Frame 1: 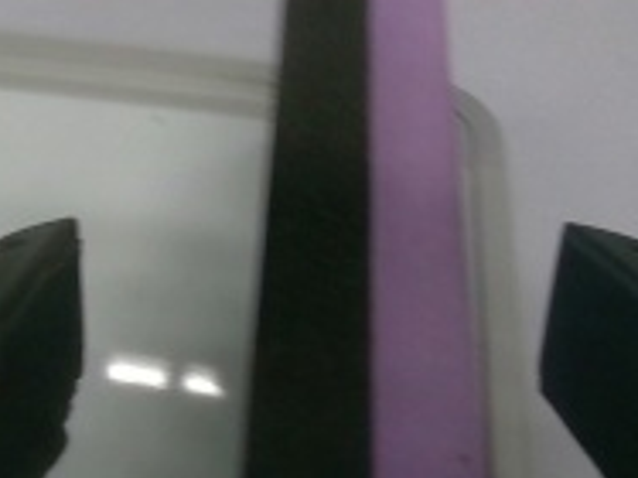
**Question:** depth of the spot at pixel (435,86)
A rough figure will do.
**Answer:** 0.12 m.

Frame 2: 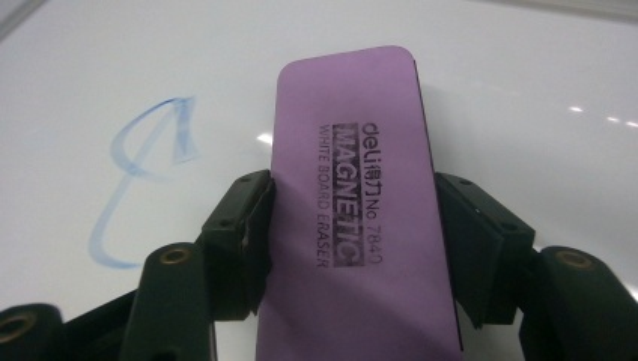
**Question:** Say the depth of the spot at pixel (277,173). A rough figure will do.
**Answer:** 0.09 m.

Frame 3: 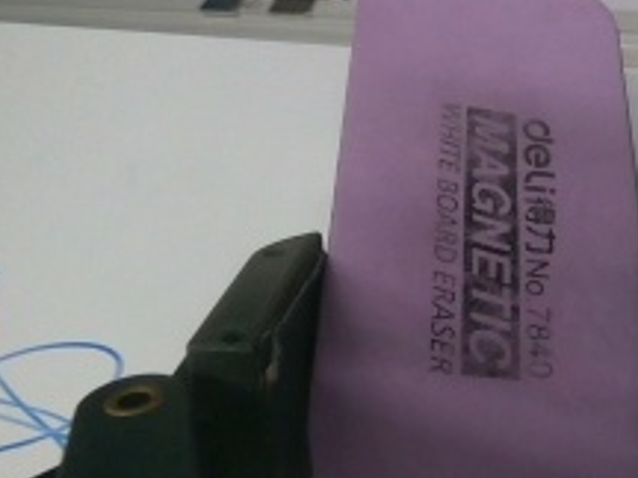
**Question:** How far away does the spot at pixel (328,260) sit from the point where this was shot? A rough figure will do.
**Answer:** 0.09 m.

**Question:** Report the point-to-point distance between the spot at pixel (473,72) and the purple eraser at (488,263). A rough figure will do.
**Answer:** 0.03 m.

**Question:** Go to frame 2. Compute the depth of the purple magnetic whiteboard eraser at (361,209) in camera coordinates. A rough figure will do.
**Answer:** 0.08 m.

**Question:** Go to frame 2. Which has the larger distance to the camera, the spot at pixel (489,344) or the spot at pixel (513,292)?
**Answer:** The spot at pixel (489,344).

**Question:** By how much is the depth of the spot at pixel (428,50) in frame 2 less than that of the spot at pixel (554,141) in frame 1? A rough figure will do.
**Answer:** 0.05 m.

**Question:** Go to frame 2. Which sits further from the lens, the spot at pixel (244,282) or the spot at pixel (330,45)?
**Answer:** The spot at pixel (330,45).

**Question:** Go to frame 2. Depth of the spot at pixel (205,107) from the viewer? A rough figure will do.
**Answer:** 0.16 m.

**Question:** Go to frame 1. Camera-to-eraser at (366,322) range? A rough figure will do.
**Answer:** 0.10 m.

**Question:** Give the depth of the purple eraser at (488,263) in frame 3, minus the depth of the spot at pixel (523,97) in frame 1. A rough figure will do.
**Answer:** -0.12 m.

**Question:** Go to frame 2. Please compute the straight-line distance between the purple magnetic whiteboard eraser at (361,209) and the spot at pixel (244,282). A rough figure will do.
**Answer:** 0.03 m.

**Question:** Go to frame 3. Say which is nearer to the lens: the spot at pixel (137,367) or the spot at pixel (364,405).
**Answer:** The spot at pixel (364,405).

